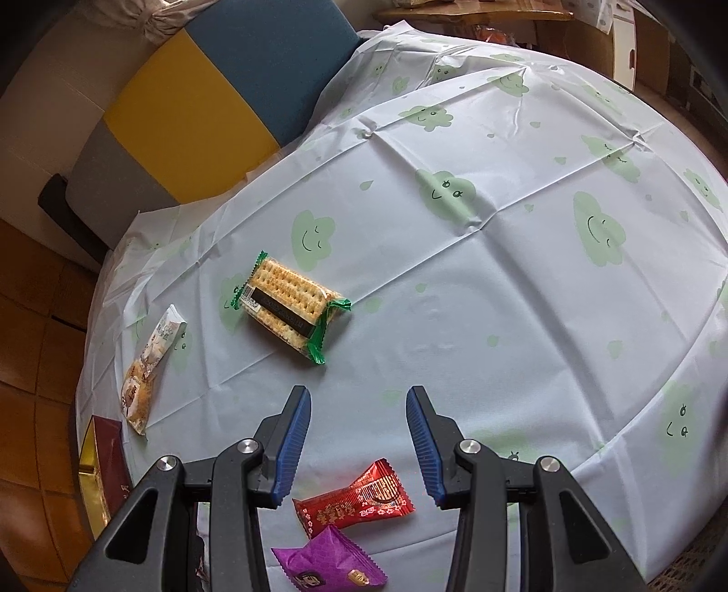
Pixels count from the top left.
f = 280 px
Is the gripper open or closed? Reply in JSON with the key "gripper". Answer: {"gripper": "open"}
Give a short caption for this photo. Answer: Wrapped snacks on a patterned tablecloth
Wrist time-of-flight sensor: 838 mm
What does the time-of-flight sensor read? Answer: The time-of-flight sensor reads 838 mm.
What's the depth to pixel 393,478? Answer: 14.1 cm
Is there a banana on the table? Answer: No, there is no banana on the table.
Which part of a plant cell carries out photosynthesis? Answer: The chloroplast
